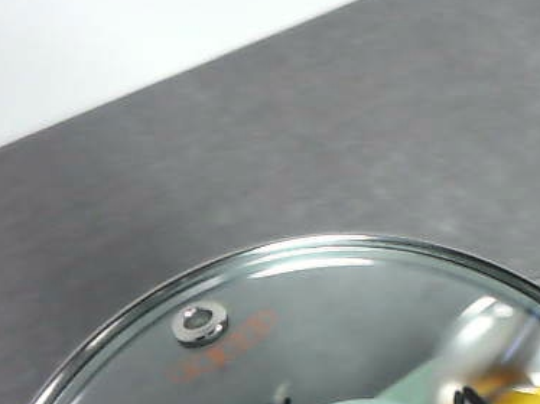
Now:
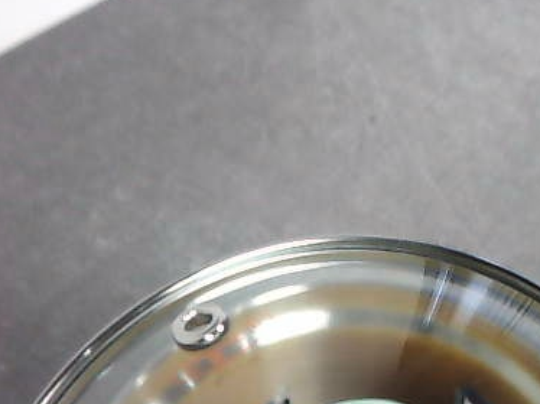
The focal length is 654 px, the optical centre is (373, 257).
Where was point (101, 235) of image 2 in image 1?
[381, 184]
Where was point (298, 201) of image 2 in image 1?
[533, 192]
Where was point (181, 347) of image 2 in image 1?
moved
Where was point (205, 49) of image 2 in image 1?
[476, 44]
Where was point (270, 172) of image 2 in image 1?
[514, 162]
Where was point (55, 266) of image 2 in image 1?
[347, 200]
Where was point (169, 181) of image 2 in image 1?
[435, 152]
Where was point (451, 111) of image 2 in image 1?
out of view
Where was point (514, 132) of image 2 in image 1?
out of view
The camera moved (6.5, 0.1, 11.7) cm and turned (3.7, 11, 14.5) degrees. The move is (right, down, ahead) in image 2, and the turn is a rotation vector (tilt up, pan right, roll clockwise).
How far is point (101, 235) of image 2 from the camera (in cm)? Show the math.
Same point in image 1: (381, 184)
Lens distortion: small
With the camera's turn undone = (381, 184) rotated by (-3.7, -11, -14.5) degrees = (242, 242)
Shift in x = 242 - 101 = 141 px
Pixels from centre = 242 - 373 = -131 px
Depth = (focal length · move right - pixels from centre · move ahead) / shift = (654 · 6.5 - (-131) · 11.7) / 141 = (4251 - (-1532.7)) / 141 = 5783.7 / 141 = 41.0 cm
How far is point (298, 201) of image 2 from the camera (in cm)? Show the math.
Same point in image 1: (533, 192)
Lens distortion: small
With the camera's turn undone = (533, 192) rotated by (-3.7, -11, -14.5) degrees = (390, 214)
Shift in x = 390 - 298 = 92 px
Pixels from centre = 390 - 373 = 17 px
Depth = (focal length · move right - pixels from centre · move ahead) / shift = (654 · 6.5 - 17 · 11.7) / 92 = (4251 - 198.9) / 92 = 4052.1 / 92 = 44.0 cm
